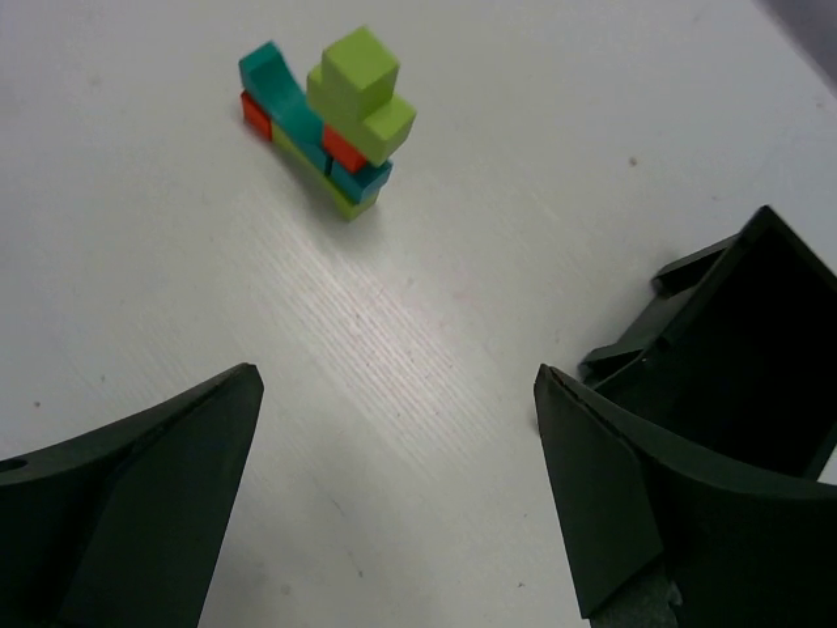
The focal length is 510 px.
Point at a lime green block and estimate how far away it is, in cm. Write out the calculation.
Position in the image: (358, 66)
Endpoints: (332, 45), (386, 103)
Size in pixels = √((386 − 332)² + (103 − 45)²) = 79 px
Actual size ≈ 3.4 cm
Distance = focal length × actual size ÷ size in pixels = 510 × 3.4 ÷ 79 = 21.9 cm
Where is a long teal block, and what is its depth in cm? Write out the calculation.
Position in the image: (358, 186)
Endpoints: (333, 180), (384, 182)
Size in pixels = √((384 − 333)² + (182 − 180)²) = 51 px
Actual size ≈ 3.0 cm
Distance = focal length × actual size ÷ size in pixels = 510 × 3.0 ÷ 51 = 30.0 cm
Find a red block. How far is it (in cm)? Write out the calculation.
Position in the image: (335, 144)
Endpoints: (324, 132), (359, 168)
Size in pixels = √((359 − 324)² + (168 − 132)²) = 50 px
Actual size ≈ 2.6 cm
Distance = focal length × actual size ÷ size in pixels = 510 × 2.6 ÷ 50 = 26.5 cm
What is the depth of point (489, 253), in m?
0.351
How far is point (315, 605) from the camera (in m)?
0.285
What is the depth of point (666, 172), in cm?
39.4
